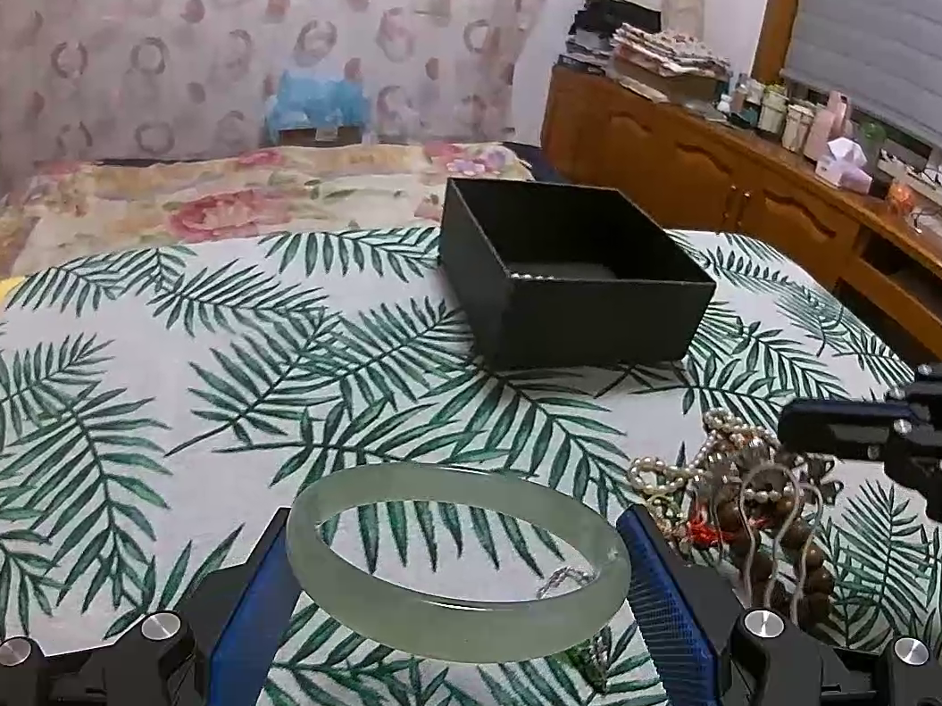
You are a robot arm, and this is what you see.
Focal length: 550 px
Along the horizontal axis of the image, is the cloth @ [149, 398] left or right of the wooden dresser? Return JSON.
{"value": "left"}
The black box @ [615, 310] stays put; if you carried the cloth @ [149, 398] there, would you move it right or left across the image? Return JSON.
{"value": "right"}
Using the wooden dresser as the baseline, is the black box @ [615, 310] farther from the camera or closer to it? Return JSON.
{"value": "closer"}
